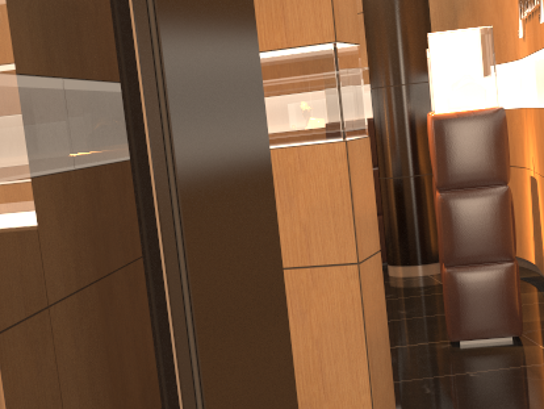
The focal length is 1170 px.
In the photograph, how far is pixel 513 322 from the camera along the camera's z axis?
293 inches

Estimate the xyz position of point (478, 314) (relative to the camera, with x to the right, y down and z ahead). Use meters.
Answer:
(1.33, 0.71, 7.45)

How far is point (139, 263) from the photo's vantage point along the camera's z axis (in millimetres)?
1381

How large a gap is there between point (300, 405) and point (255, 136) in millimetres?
3397

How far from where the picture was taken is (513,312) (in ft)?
24.4

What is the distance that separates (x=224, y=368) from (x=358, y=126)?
3.56m

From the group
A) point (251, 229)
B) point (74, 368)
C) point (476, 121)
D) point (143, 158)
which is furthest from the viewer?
point (476, 121)

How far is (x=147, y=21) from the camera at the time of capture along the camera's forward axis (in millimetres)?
1483

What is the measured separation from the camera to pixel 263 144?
1841mm

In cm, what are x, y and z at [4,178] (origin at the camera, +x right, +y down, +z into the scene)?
(-22, -2, 97)

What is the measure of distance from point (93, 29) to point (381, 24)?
31.7 feet

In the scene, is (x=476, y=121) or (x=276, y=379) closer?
(x=276, y=379)

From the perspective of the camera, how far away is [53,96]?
112 centimetres

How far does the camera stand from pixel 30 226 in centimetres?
102

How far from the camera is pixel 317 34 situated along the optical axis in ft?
16.0

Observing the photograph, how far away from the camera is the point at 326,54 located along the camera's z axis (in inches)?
192

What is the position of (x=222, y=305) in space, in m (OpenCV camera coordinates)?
(-0.07, 0.14, 1.61)

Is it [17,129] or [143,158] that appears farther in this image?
[143,158]

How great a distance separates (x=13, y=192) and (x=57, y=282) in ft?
0.39

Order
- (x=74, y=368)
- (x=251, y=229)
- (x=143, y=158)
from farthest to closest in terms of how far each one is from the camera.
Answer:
(x=251, y=229)
(x=143, y=158)
(x=74, y=368)

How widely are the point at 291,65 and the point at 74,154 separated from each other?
12.5 ft

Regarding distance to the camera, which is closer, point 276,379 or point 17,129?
point 17,129

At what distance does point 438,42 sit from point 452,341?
1895 mm
